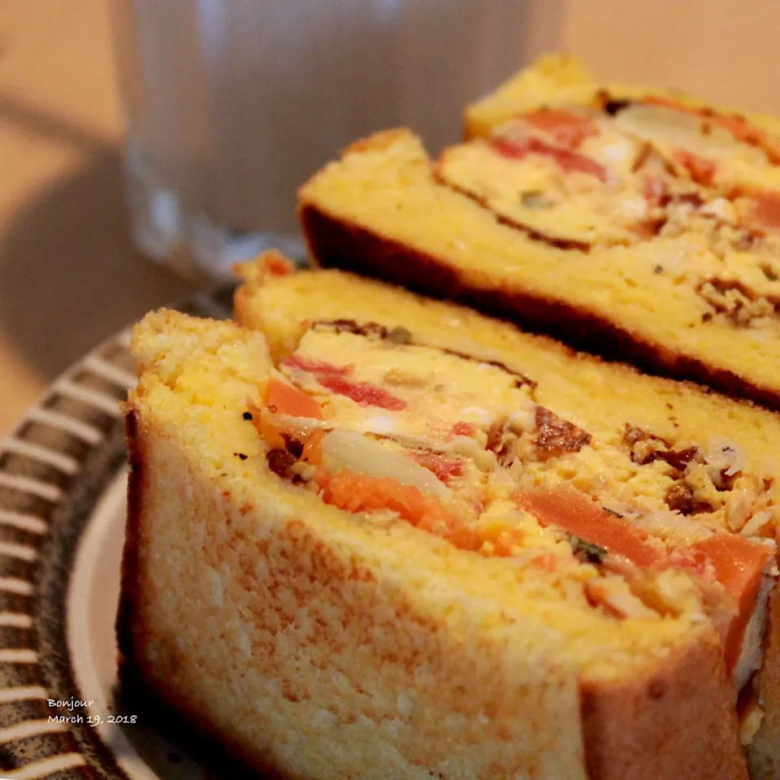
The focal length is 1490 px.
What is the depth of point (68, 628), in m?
0.262
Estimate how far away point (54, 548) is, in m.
0.274
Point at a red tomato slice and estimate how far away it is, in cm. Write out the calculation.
Position in the image: (589, 523)
Endpoints: (516, 494), (662, 557)
Size in the image = √((662 - 516)² + (557 - 494)²) = 159 px
Physical size ≈ 2.5 cm
Depth = focal length · physical size / size in the image = 1490 · 2.5 / 159 = 23.4 cm
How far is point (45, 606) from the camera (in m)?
0.263
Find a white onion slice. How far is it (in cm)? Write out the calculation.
Position in the image: (377, 462)
Endpoints: (322, 441), (450, 491)
Size in the image = √((450 - 322)² + (491 - 441)²) = 137 px
Physical size ≈ 2.1 cm
Depth = focal length · physical size / size in the image = 1490 · 2.1 / 137 = 22.8 cm
